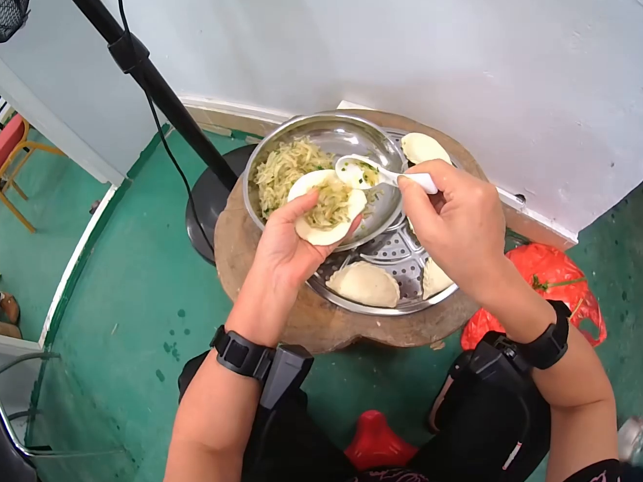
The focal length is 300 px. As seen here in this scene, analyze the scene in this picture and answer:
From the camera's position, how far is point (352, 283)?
1.209 feet

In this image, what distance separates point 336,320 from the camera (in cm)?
37.7

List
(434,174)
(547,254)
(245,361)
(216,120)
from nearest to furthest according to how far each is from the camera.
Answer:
(434,174), (245,361), (547,254), (216,120)

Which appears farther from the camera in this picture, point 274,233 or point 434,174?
point 274,233

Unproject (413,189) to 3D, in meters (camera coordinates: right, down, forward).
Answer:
(0.069, -0.039, 0.215)

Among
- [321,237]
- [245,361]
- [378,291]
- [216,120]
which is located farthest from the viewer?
[216,120]

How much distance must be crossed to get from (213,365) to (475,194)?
0.903ft

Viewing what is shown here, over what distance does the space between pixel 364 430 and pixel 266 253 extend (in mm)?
514

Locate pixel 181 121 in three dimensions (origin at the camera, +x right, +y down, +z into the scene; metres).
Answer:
(-0.265, -0.231, 0.495)

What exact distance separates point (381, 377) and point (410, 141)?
54.7 centimetres

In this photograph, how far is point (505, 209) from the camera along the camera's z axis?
0.654 m

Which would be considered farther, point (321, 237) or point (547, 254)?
point (547, 254)

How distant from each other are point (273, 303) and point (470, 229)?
0.630 ft

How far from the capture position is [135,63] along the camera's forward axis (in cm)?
33.2

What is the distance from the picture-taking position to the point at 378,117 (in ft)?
1.591

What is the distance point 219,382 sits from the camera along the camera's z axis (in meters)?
0.258

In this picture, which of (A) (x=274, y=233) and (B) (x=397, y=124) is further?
(B) (x=397, y=124)

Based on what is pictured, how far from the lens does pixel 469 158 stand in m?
0.440

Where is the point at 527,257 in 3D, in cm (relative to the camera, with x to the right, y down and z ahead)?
(55.0, 3.7, 66.1)

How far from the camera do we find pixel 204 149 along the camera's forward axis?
1.946 ft

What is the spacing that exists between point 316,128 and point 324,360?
535mm

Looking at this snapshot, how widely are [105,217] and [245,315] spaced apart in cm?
104.3

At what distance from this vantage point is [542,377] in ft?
0.677
